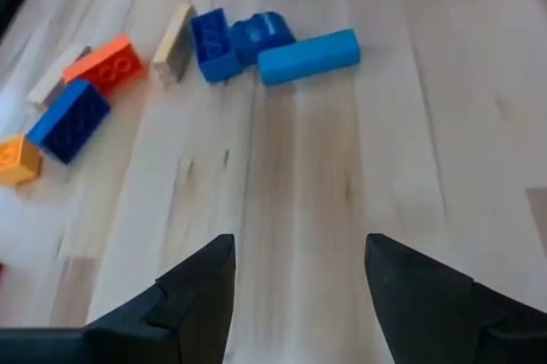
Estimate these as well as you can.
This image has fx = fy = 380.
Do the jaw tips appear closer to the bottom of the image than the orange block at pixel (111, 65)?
Yes.
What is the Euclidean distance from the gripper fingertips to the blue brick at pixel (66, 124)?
10.5 inches.
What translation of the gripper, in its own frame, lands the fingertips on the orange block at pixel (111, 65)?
5.6 inches to the left, 1.6 inches up, 9.9 inches forward.
